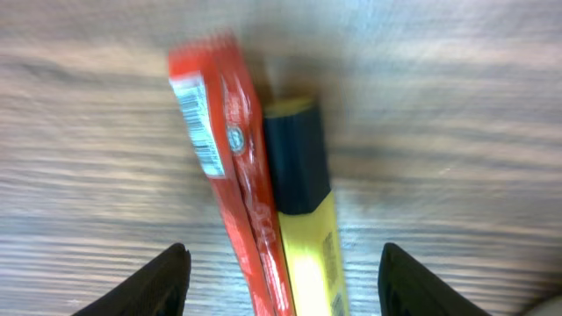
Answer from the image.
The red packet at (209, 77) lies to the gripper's left.
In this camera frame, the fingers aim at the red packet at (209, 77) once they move up.
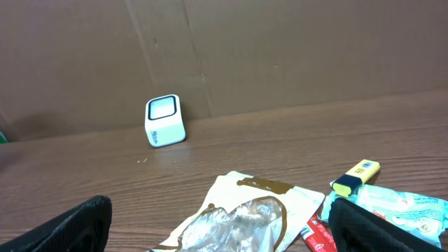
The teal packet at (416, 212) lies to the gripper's right.
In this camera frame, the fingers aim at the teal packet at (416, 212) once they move down.
